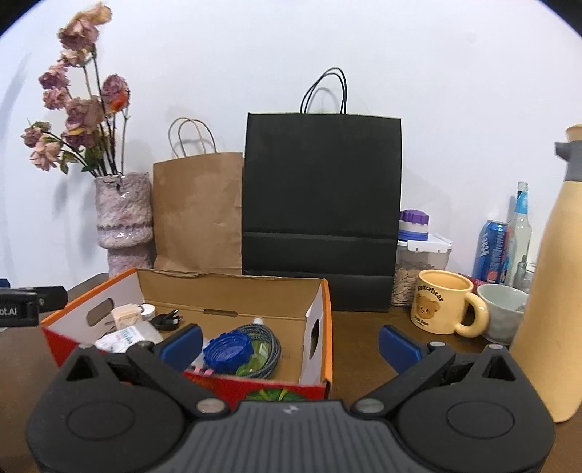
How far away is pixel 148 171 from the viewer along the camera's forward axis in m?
0.53

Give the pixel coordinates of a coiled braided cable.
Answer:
(266,338)

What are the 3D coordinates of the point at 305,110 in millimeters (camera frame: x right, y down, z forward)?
(24, -292, 458)

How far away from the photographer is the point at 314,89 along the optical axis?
457 mm

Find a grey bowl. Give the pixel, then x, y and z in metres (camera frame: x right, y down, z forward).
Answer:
(504, 313), at (0.302, 0.072, 0.293)

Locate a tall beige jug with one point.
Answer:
(557, 277)

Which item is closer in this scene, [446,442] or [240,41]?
[446,442]

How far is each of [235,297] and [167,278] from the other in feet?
0.41

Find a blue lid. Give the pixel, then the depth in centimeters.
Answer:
(227,348), 26.0 centimeters

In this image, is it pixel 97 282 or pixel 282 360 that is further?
pixel 97 282

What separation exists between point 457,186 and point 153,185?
647 millimetres

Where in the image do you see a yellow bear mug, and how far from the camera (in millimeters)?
(442,307), 353 millimeters

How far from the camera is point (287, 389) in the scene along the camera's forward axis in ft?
0.60

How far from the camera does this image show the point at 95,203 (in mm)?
438

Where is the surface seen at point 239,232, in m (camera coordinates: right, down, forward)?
(-0.097, -0.056, 0.486)

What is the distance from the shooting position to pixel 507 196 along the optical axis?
472mm

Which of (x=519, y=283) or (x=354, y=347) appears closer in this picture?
(x=354, y=347)

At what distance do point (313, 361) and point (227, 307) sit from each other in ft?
0.70

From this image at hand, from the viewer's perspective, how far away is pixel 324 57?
0.43m

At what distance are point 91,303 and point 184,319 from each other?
153 millimetres

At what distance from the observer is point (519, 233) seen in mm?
446

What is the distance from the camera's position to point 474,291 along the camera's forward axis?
1.412ft
